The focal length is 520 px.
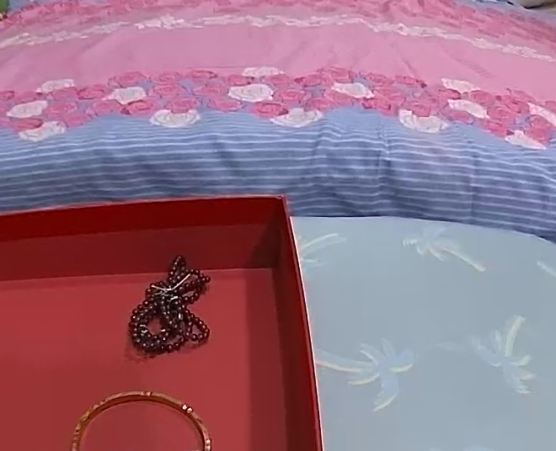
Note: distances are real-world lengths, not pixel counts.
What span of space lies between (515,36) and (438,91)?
0.41 m

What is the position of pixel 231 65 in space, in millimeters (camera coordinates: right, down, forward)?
(-39, -158, 496)

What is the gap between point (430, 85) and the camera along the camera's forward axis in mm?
482

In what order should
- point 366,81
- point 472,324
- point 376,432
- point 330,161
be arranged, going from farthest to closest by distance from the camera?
point 366,81, point 330,161, point 472,324, point 376,432

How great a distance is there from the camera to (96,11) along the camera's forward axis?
738 millimetres

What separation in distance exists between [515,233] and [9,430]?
1.120 ft

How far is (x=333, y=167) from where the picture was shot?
365 mm

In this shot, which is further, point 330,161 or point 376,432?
point 330,161

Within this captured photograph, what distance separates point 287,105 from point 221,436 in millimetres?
280

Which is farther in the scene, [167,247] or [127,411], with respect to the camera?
[167,247]

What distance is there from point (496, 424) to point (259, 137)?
0.24 m

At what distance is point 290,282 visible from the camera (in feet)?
0.79

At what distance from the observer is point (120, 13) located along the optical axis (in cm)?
70.9

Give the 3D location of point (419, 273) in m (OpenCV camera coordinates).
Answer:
(0.084, 0.025, 0.302)

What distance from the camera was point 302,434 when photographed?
7.32 inches

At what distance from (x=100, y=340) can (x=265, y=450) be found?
106 millimetres

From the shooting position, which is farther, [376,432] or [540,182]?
[540,182]

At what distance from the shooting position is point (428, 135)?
38.6 cm

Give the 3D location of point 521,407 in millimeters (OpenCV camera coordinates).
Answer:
(123, 79, 226)

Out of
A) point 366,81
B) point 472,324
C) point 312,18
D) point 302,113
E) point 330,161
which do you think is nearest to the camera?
point 472,324

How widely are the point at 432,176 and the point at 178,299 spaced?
0.681 feet

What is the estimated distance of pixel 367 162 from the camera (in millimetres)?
366

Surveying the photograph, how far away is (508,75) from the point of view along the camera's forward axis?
547 millimetres
